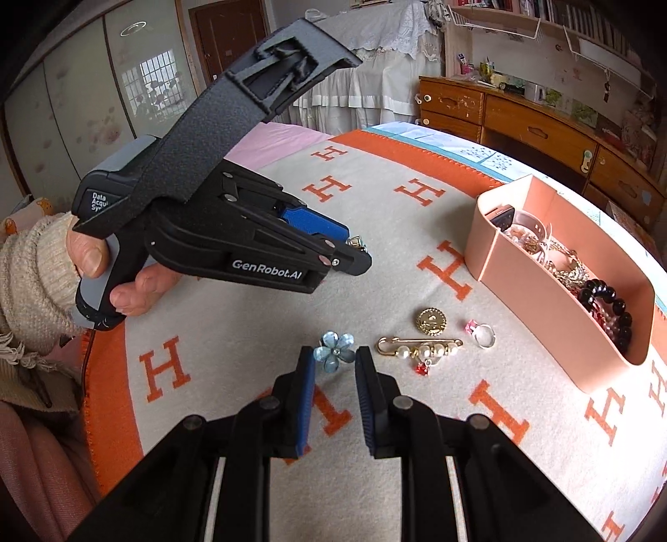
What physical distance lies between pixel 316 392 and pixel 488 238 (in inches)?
5.65

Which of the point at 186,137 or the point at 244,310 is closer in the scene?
the point at 186,137

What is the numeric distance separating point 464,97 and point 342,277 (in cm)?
109.4

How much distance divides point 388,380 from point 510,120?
3.599 feet

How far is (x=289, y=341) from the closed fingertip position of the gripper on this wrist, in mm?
42

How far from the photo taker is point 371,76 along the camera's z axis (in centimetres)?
94.3

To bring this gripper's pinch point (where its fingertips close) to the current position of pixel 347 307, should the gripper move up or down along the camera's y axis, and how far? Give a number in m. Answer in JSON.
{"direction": "up", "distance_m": 0.023}

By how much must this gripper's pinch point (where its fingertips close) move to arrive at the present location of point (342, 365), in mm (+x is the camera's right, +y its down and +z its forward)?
(4, 9, 15)

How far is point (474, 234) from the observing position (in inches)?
6.31

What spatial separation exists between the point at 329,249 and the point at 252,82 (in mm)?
91

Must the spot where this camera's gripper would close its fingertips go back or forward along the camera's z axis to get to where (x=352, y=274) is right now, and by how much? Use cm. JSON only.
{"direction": "forward", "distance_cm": 5.0}

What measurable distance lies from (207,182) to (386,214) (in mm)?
168

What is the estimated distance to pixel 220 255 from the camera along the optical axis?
88 mm

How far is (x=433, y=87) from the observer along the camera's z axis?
2.669 feet

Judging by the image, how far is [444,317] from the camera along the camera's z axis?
151 mm

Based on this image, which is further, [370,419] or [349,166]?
[349,166]

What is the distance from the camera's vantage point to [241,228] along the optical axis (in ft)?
0.317

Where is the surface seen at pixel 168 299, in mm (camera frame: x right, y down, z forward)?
(-153, 12, 199)

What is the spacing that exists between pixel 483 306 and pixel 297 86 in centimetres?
16.7

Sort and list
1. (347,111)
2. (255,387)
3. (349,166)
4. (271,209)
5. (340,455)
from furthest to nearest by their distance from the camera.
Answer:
(347,111)
(349,166)
(271,209)
(255,387)
(340,455)

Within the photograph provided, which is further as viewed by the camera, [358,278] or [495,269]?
[358,278]

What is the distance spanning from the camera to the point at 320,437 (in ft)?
0.388

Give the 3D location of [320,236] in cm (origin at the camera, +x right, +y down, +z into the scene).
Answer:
(-0.8, -3.0, 15.0)

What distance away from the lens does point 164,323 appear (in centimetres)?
18.2

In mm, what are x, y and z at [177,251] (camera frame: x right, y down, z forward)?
(-56, -13, 79)

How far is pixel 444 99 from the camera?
81.8 centimetres

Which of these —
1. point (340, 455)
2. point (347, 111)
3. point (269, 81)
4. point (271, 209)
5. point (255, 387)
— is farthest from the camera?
point (347, 111)
